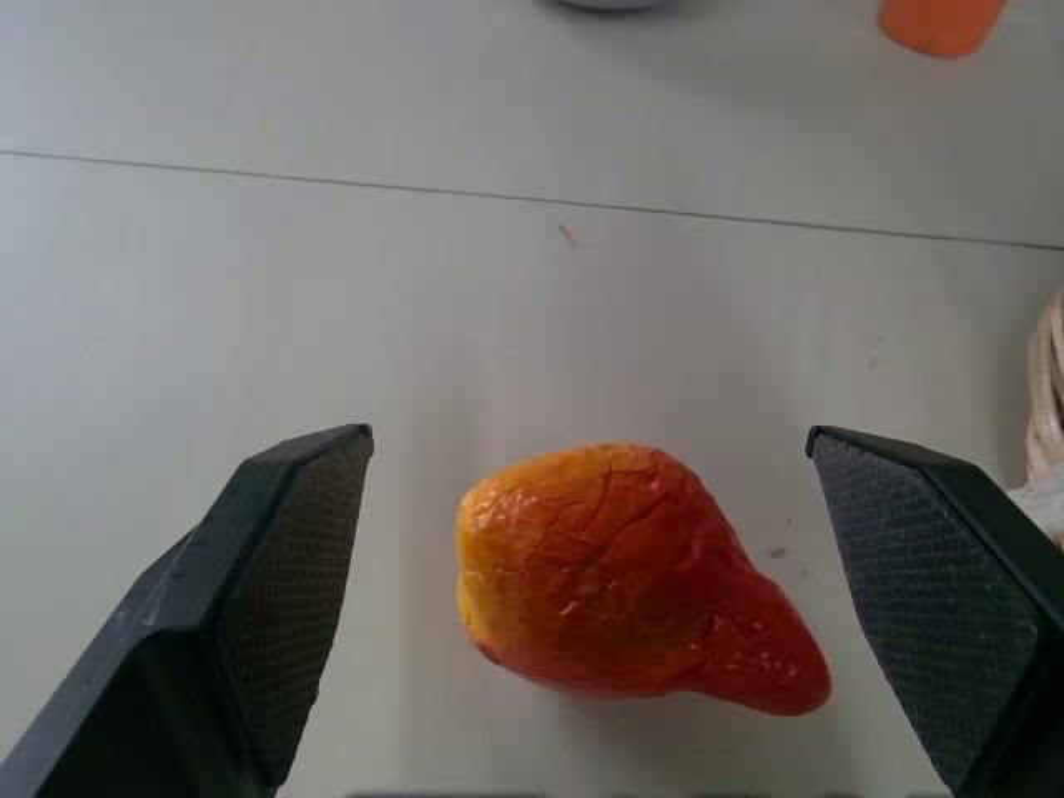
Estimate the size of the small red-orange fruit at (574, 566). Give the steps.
True size ≈ 6.0 cm
Endpoints: (457, 555), (778, 586)
Apparent size = √((778 − 457)² + (586 − 555)²) = 322 px
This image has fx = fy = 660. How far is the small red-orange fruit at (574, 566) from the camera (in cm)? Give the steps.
Depth = focal length × true size ÷ apparent size = 660 × 6.0 ÷ 322 = 12.3 cm
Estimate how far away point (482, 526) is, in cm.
12.1
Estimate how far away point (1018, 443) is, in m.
0.18
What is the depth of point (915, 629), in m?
0.07
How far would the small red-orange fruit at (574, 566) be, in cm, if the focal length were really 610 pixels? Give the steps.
Depth = focal length × true size ÷ apparent size = 610 × 6.0 ÷ 322 = 11.4 cm
